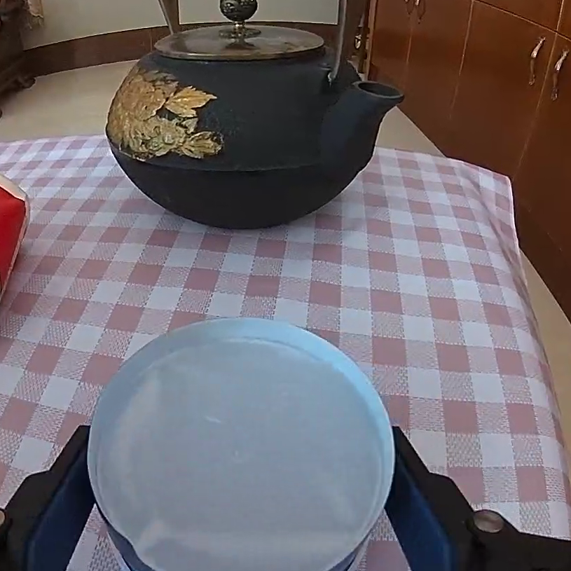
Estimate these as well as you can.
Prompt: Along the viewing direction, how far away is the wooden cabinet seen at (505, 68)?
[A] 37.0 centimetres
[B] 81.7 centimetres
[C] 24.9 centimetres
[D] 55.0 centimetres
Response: [B]

